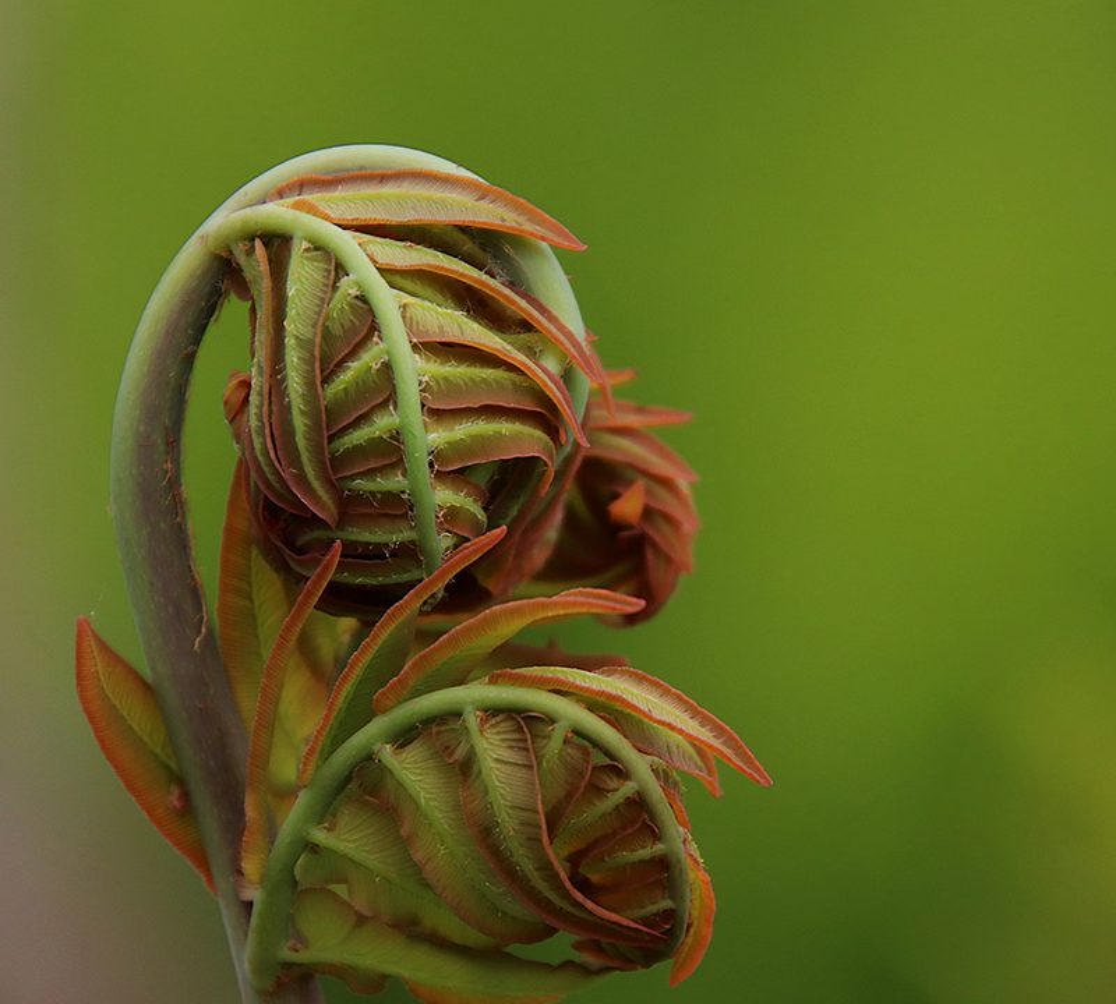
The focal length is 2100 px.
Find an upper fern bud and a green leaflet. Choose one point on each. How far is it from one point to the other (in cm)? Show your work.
Upper fern bud: pixel (402, 375), depth ≈ 11.4 cm
Green leaflet: pixel (268, 720), depth ≈ 12.2 cm
Difference in the image plane ≈ 2.1 cm
Depth difference = 12.2 − 11.4 = 0.8 cm
Total distance = √(difference in the image plane² + depth difference²) = √(2.1² + 0.8²) = 2.2 cm
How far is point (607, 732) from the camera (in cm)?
11.5
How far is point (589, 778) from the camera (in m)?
0.12
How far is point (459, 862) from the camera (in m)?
0.12
